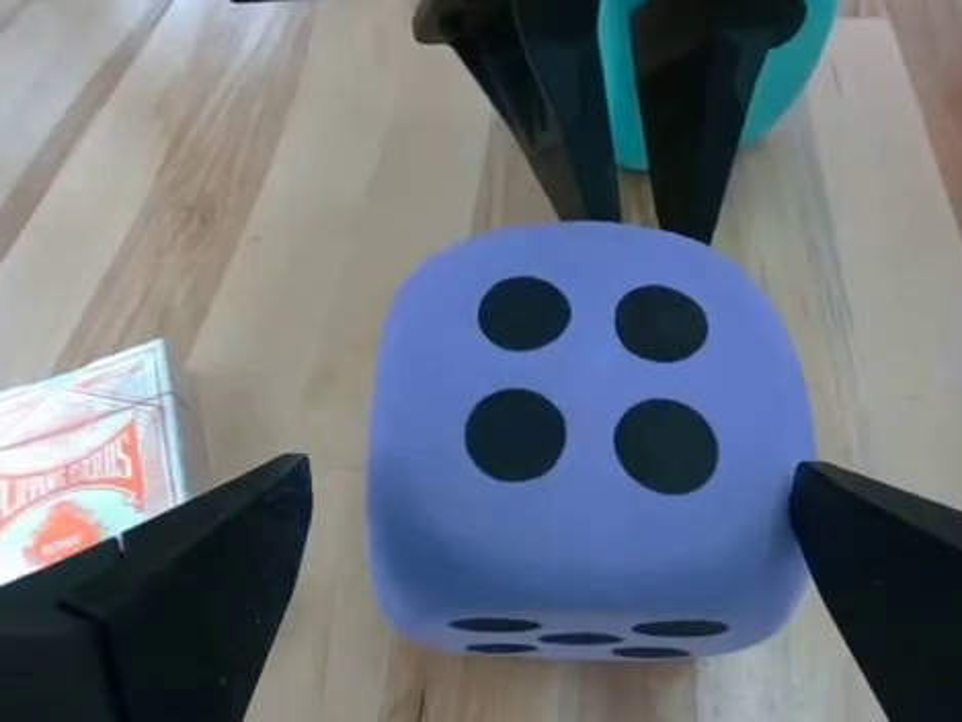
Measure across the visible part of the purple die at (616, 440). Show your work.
Actual size ≈ 7.7 cm
Edges: (372, 440), (811, 440)
Size in the image = 811 - 372 = 439 px
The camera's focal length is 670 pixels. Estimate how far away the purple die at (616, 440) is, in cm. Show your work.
Depth = focal length * actual size / size in the image = 670 * 7.7 / 439 = 11.8 cm
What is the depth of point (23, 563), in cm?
17.1
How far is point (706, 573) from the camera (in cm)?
10.6
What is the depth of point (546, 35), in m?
0.139
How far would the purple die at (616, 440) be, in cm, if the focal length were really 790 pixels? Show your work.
Depth = focal length * actual size / size in the image = 790 * 7.7 / 439 = 13.9 cm
